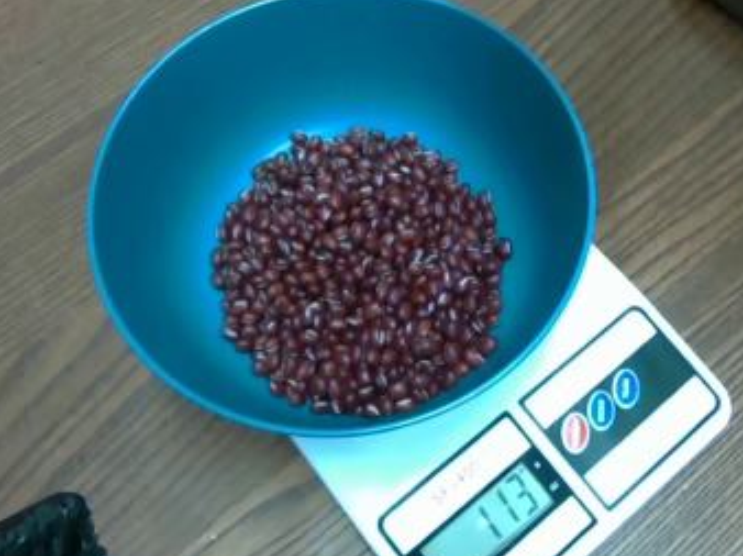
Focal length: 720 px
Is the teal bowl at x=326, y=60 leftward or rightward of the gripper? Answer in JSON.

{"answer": "left"}

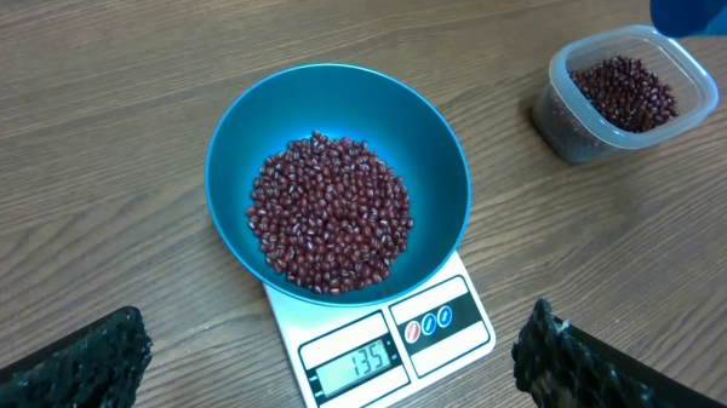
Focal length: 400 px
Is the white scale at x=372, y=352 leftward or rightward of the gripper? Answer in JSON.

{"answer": "right"}

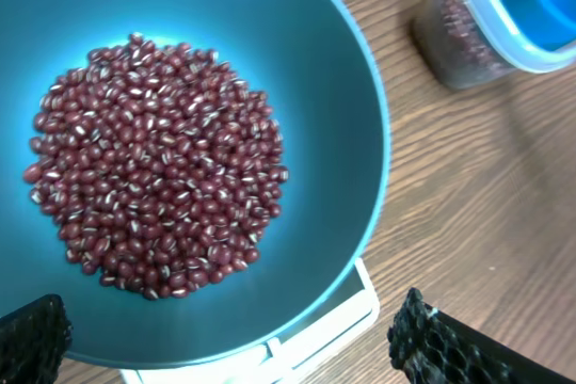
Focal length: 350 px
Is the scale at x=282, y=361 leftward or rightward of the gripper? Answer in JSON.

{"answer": "right"}

